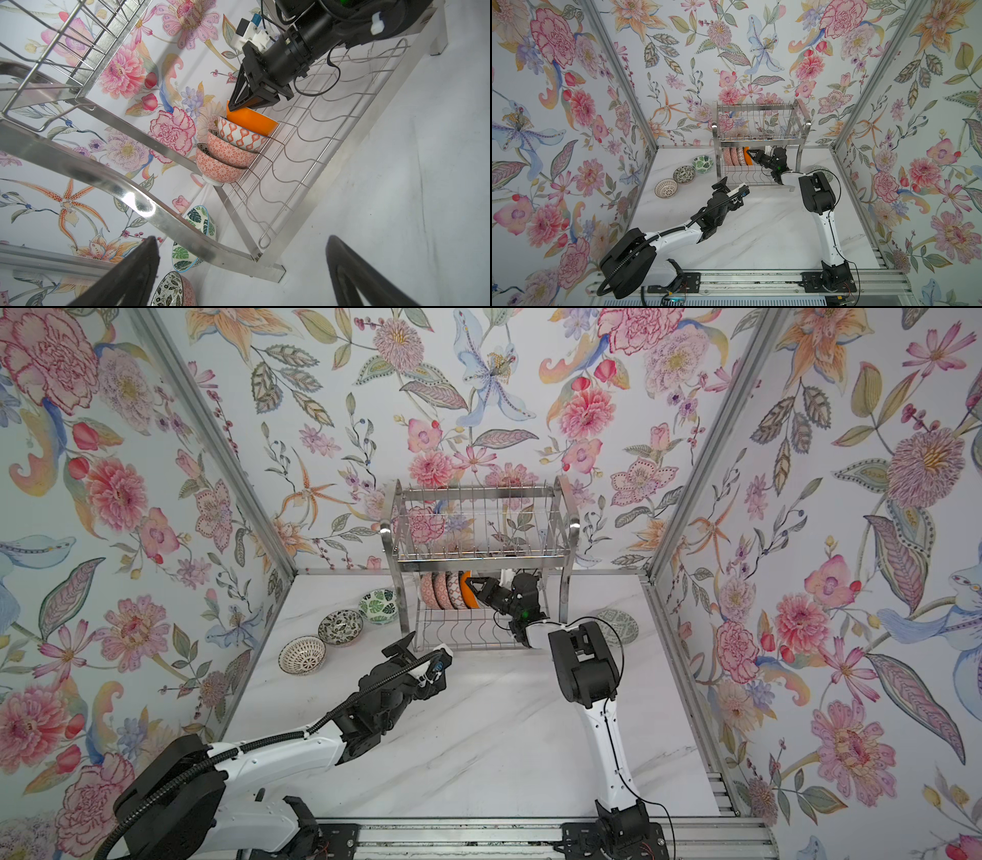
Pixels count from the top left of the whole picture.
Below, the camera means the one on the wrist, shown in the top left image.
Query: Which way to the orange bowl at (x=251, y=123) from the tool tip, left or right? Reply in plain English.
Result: With respect to the fingers, the orange bowl at (x=251, y=123) is located on the right.
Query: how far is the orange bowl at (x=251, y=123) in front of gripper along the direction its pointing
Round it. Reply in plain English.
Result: Counting only the direction the gripper points, the orange bowl at (x=251, y=123) is ahead of the jaw tips by 9 in.
